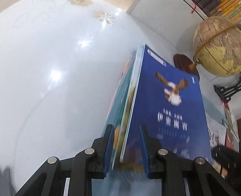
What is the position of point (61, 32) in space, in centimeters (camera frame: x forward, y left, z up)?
(22.9, 13.5, 14.6)

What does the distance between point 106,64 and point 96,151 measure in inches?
7.63

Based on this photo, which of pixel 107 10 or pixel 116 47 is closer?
pixel 116 47

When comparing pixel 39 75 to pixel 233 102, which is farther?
pixel 233 102

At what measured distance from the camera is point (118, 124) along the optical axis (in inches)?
6.23

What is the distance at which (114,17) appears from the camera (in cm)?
33.5

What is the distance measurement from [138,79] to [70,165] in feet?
0.515

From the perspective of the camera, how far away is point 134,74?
197mm

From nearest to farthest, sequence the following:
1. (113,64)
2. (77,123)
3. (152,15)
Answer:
(77,123) → (113,64) → (152,15)

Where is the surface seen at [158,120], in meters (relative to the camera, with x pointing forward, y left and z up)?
(0.168, -0.053, -0.031)

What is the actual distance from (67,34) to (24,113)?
0.610ft

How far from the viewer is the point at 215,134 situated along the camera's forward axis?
0.296 meters

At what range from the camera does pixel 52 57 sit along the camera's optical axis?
19.8cm

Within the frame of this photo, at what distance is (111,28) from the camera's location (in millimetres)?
302

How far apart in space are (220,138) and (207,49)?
0.942ft

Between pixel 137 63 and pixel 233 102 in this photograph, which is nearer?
pixel 137 63

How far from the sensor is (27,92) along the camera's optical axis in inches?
6.19

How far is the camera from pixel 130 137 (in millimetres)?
140

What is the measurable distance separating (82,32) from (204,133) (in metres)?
0.332

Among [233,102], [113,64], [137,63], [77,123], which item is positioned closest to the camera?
[77,123]

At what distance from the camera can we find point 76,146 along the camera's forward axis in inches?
6.32

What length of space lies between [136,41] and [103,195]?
14.08 inches

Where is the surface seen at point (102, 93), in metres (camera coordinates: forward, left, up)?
(0.213, 0.031, 0.009)
